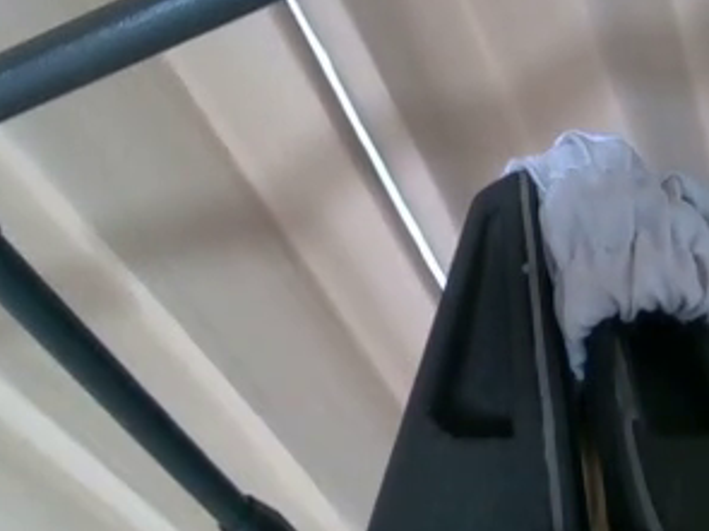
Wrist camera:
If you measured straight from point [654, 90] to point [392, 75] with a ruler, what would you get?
A straight line from point [654, 90] to point [392, 75] would be 172 mm long.
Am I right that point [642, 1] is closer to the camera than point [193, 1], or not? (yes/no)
no
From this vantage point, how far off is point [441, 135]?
The distance from the camera to point [441, 135] is 503 mm.
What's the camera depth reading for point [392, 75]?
The distance between the lens and point [392, 75] is 473 mm.
